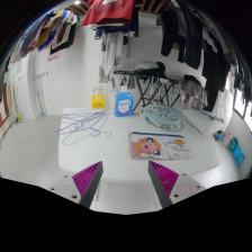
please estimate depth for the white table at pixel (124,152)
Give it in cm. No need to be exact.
I'd estimate 45 cm.
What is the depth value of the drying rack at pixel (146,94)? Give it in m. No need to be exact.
The depth is 1.74 m.
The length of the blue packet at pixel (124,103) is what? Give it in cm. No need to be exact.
Probably 22 cm.
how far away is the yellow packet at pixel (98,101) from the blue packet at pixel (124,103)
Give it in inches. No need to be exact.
Around 42 in, point to point.
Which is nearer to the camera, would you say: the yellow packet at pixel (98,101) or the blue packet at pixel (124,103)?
The nearer one is the blue packet.
